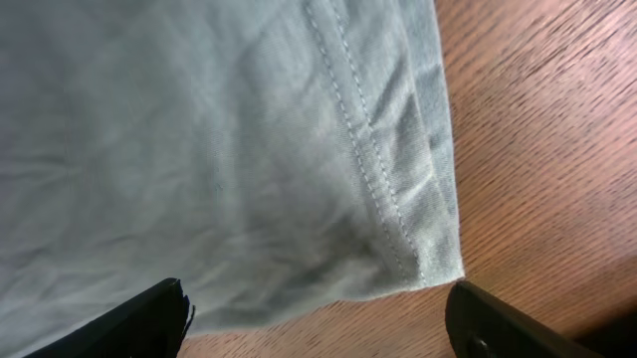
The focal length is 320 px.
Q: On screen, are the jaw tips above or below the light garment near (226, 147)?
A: In the image, the jaw tips are below the light garment near (226, 147).
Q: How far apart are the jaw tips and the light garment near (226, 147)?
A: Estimated at 51 millimetres.
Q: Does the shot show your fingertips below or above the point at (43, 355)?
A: In the shot, the fingertips are above the point at (43, 355).
